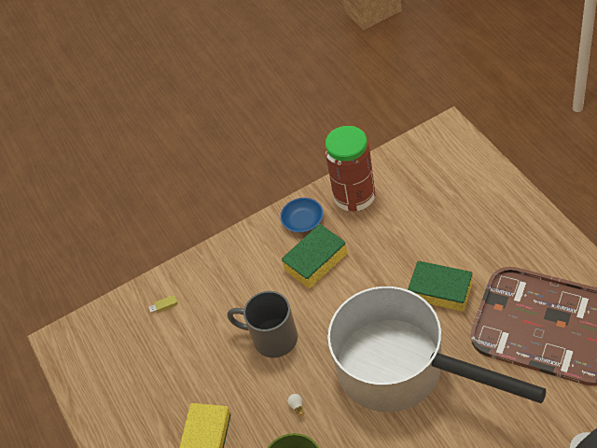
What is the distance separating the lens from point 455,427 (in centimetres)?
143.7

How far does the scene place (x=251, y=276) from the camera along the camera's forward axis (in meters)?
1.657

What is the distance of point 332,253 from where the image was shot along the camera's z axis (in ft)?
5.308

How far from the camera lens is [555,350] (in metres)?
1.485

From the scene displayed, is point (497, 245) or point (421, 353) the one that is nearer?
point (421, 353)

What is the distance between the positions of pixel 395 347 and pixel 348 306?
10.7 cm

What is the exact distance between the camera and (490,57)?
110.19 inches

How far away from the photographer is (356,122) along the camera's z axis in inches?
107.08

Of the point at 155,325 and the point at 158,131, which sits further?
the point at 158,131

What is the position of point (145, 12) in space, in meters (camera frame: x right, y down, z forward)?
(-0.501, -0.695, 3.152)

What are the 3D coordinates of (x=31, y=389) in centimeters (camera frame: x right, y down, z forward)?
(-65.3, 40.5, 234.4)

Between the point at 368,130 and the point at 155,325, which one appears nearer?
the point at 155,325

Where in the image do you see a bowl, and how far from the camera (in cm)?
(301,215), 171.7 cm

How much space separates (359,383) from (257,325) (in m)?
0.242

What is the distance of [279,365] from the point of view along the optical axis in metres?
1.544

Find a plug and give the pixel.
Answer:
(163,304)

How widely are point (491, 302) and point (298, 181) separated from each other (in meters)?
1.139

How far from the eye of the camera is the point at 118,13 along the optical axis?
317.1 cm

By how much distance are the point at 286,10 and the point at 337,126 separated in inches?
21.37
